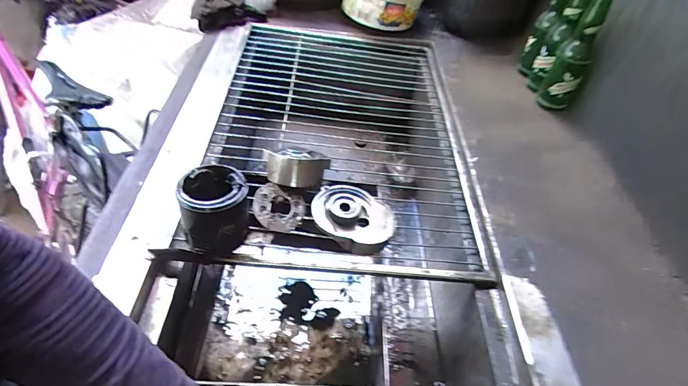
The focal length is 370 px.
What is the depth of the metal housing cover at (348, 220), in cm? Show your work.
Endpoints: (316, 194), (388, 242)
Real span ≈ 11.9 cm
Span in pixels = √((388 − 316)² + (242 − 194)²) = 87 px
Distance = focal length × real span / span in pixels = 370 × 11.9 / 87 = 50.6 cm
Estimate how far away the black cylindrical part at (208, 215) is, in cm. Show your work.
Endpoints: (213, 164), (214, 255)
Real span ≈ 11.0 cm
Span in pixels = √((214 − 213)² + (255 − 164)²) = 91 px
Distance = focal length × real span / span in pixels = 370 × 11.0 / 91 = 44.7 cm
